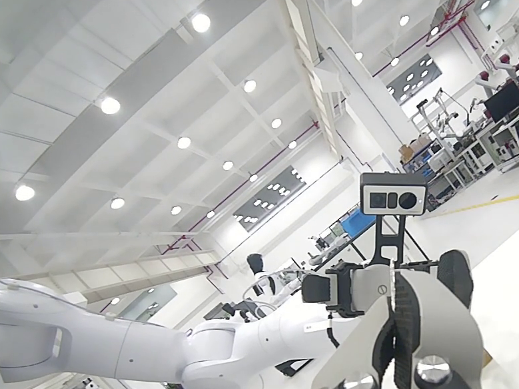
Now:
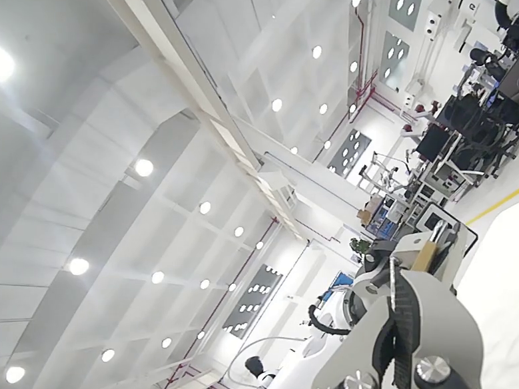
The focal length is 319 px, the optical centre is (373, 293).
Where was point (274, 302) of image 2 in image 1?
[290, 207]
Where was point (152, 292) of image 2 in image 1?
[175, 155]
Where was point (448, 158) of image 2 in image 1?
[513, 125]
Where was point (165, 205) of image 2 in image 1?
[211, 70]
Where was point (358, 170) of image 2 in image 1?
[416, 102]
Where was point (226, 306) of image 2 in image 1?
[243, 194]
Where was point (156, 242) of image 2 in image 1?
[191, 106]
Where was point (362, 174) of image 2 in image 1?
[419, 108]
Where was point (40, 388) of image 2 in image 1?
[45, 214]
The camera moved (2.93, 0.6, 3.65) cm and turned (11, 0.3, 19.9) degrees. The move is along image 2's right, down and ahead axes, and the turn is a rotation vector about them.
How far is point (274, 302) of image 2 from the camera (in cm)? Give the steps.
In image 1: (290, 207)
Lens distortion: small
Corrected for the turn = (290, 207) rotated by (-11, -0.3, -19.9) degrees = (277, 301)
Parallax in x = 277 - 274 = 3 px, too small to triangulate
Estimated depth: about 582.4 cm
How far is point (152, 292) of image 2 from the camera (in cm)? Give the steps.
In image 1: (175, 155)
Lens distortion: too large to triangulate
Estimated depth: about 443.4 cm
